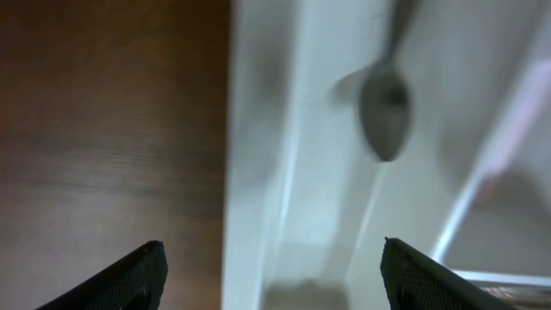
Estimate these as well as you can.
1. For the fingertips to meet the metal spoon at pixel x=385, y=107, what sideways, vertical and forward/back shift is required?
5.2 cm right, 3.5 cm up and 5.8 cm forward, gripper frame.
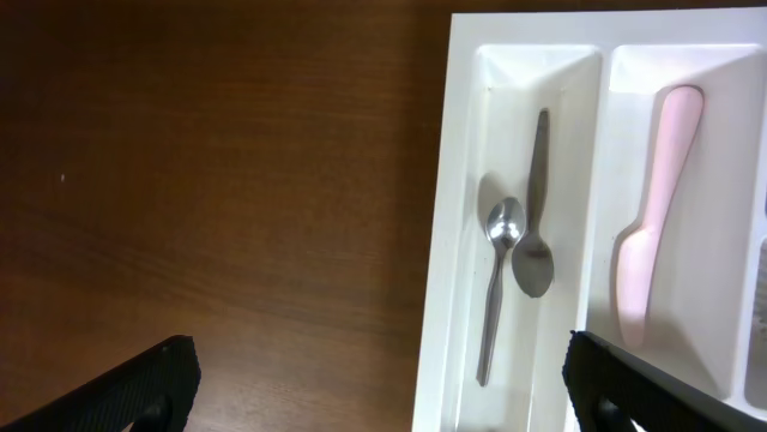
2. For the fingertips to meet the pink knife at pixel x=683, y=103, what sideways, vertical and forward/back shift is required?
19.6 cm right, 2.8 cm up and 18.8 cm forward, gripper frame.
